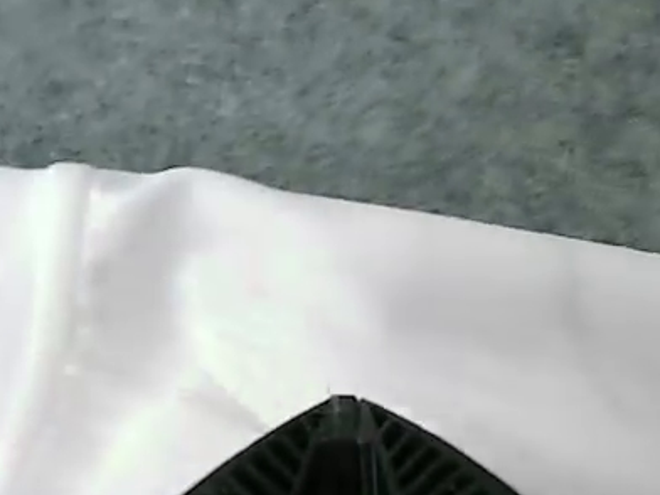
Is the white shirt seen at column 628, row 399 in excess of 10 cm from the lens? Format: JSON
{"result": true}
